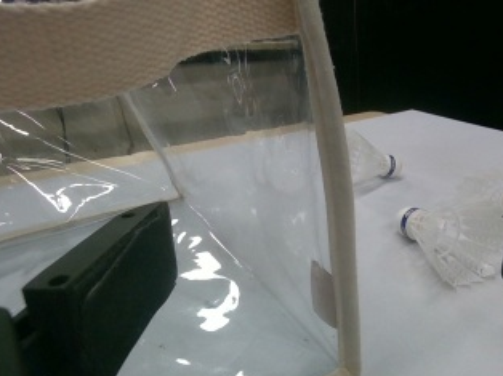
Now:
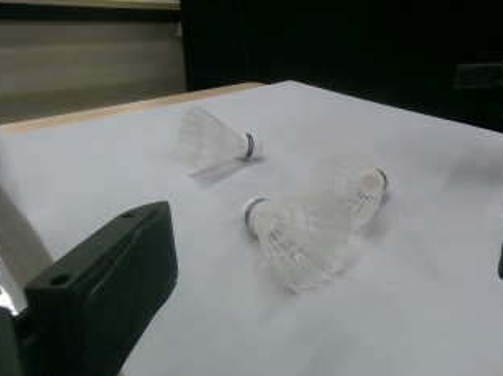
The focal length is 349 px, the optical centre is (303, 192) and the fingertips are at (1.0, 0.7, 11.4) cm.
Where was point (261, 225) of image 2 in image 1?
[420, 229]
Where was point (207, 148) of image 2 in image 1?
[361, 165]
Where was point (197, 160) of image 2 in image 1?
[353, 175]
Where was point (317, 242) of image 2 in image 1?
[469, 248]
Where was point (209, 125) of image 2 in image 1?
[363, 146]
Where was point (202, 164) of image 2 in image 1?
[356, 178]
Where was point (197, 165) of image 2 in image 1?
[353, 179]
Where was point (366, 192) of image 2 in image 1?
out of view
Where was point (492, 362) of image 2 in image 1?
out of view
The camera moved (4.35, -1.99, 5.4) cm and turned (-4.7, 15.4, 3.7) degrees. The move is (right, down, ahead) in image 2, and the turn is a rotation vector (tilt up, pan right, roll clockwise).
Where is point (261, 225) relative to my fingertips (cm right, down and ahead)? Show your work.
Match in image 1: (420, 229)
Lens distortion: small
Corrected for the turn = (420, 229) rotated by (4.7, -15.4, -3.7) degrees = (323, 195)
Parallax in x = 323 - 261 = 62 px
Pixels from centre = 323 - 303 = 20 px
Depth = (focal length × move right - pixels from centre × move ahead) / parallax = (349 × 4.35 - 20 × 5.4) / 62 = (1518.15 - 108) / 62 = 1410.15 / 62 = 22.7 cm
Right of the camera = (x - centre x) × depth / focal length = (261 - 303) × 22.7 / 349 = -2.7 cm
Down from the camera = (y - centre y) × depth / focal length = (225 - 192) × 22.7 / 349 = 2.1 cm
From the fingertips = (right, down, depth) - fingertips = (-2.7, 2.1, 22.7) - (1.0, 0.7, 11.4) = (-3.7, 1.4, 11.3) cm
Between the fingers? no
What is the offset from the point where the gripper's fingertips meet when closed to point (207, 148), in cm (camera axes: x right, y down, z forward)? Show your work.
Match in image 1: (361, 165)
Lens distortion: small
Corrected for the turn = (361, 165) rotated by (4.7, -15.4, -3.7) degrees = (264, 135)
Parallax in x = 264 - 207 = 57 px
Pixels from centre = 264 - 303 = -39 px
Depth = (focal length × move right - pixels from centre × move ahead) / parallax = (349 × 4.35 - (-39) × 5.4) / 57 = (1518.15 - (-210.6)) / 57 = 1728.75 / 57 = 30.3 cm
Right of the camera = (x - centre x) × depth / focal length = (207 - 303) × 30.3 / 349 = -8.3 cm
Down from the camera = (y - centre y) × depth / focal length = (148 - 192) × 30.3 / 349 = -3.8 cm
From the fingertips = (right, down, depth) - fingertips = (-8.3, -3.8, 30.3) - (1.0, 0.7, 11.4) = (-9.3, -4.5, 18.9) cm
Between the fingers? no
